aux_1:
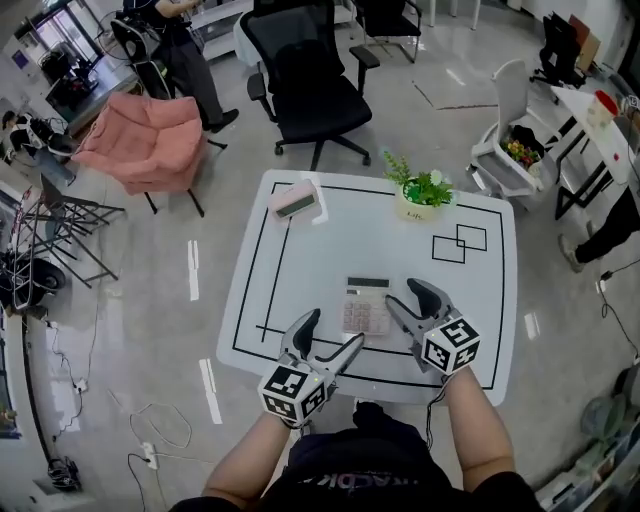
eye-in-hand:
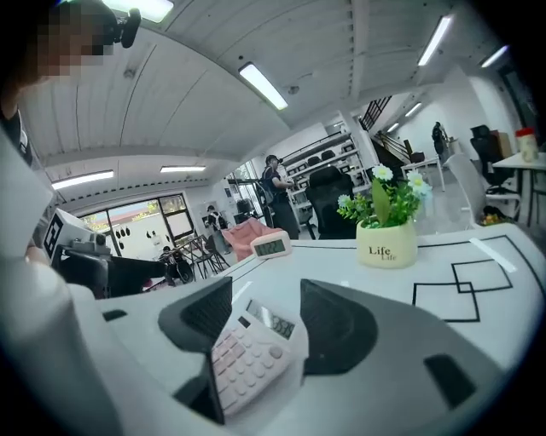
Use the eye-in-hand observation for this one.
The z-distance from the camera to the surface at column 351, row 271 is 0.22 m.
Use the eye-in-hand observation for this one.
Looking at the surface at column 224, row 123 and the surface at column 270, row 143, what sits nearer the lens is the surface at column 224, row 123.
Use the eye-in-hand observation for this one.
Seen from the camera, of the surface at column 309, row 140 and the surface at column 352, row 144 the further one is the surface at column 309, row 140.
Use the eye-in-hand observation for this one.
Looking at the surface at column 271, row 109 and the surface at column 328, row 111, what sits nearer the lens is the surface at column 271, row 109.
